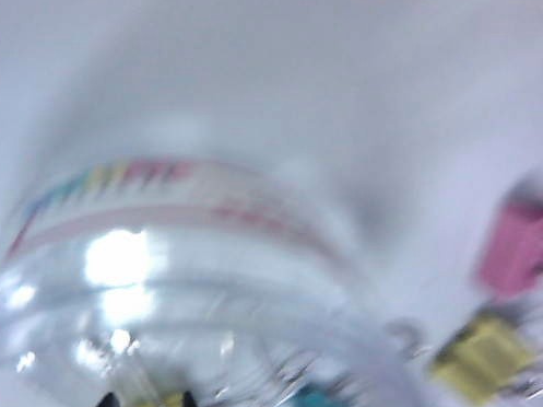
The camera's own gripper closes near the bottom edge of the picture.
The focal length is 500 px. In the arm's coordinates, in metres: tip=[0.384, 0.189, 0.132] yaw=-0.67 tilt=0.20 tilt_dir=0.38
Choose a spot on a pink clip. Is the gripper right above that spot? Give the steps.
Pink clip: pixel (512, 260)
Spot straight below the gripper: (154, 279)
Error right in the picture ~ 0.099 m
Error up in the picture ~ 0.006 m
Picture right, in the arm's axes = (cos(yaw), sin(yaw)) = (cos(-0.67), sin(-0.67)) = (0.784, -0.621)
Picture up, in the arm's axes = (-sin(yaw), cos(yaw)) = (0.621, 0.784)
Move = error right * picture right + error up * picture up = 0.099 * (0.784, -0.621) + 0.006 * (0.621, 0.784) = (0.081, -0.057) m
Goal = tip + move = (0.384, 0.189) + (0.081, -0.057) = (0.465, 0.132) m
Length of the move = sqrt(0.081**2 + (-0.057)**2) = 0.099 m
Lined up (within 0.02 m)? 0.099 >= 0.02, so no
